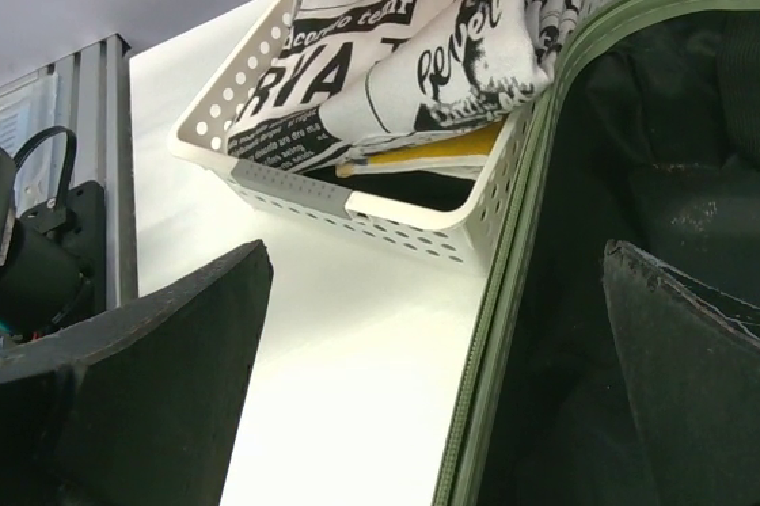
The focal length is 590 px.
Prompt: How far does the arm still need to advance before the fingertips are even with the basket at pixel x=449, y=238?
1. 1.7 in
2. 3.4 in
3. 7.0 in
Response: 2

